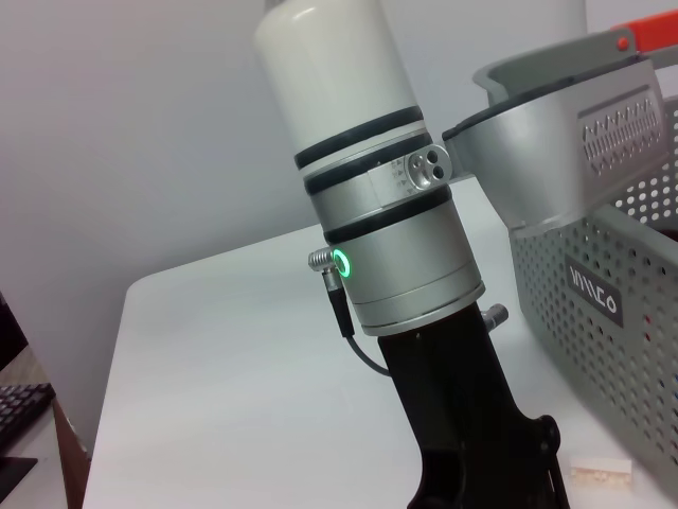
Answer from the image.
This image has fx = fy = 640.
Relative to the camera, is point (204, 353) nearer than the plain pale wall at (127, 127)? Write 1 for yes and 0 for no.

1

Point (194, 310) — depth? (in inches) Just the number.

25.7

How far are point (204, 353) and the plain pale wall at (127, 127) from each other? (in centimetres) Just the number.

28.9

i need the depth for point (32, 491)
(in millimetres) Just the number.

798

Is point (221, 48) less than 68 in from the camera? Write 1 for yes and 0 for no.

1

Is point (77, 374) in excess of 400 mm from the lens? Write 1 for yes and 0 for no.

1

